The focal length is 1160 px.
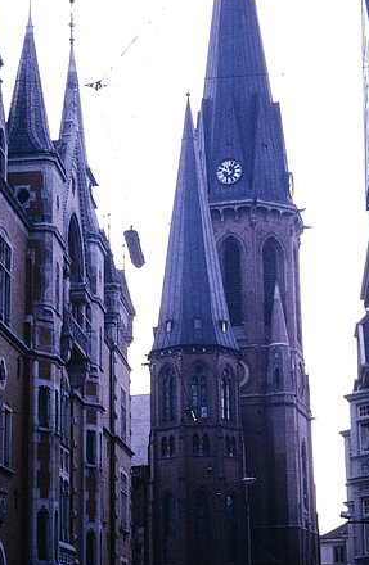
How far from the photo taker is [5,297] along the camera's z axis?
3402 centimetres

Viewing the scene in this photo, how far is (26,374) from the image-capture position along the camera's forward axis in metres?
35.9

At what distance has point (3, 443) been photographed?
1298 inches

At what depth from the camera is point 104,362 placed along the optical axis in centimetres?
4982

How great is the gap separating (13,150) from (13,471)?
11.1m

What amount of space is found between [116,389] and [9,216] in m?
19.5

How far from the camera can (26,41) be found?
41.5m

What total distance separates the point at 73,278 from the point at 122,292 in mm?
14228

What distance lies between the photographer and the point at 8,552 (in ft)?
107

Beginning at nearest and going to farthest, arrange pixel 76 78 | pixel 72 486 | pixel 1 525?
1. pixel 1 525
2. pixel 72 486
3. pixel 76 78

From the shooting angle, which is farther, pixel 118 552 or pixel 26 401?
pixel 118 552

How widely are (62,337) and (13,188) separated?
5137 millimetres

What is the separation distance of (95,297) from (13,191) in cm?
1135

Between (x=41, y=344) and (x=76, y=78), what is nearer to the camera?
(x=41, y=344)

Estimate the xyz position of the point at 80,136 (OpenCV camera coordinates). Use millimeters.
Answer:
(-4234, -5931, 48084)

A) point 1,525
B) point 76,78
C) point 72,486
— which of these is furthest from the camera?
point 76,78

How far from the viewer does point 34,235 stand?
37.4 meters

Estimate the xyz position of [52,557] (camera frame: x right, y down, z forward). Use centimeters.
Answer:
(-406, 844, 3527)

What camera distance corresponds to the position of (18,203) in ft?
119

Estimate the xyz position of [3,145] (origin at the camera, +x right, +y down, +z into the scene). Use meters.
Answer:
(-5.40, -4.07, 35.26)

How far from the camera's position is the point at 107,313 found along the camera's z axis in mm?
51113

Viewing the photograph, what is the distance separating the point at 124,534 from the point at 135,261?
13.2 meters
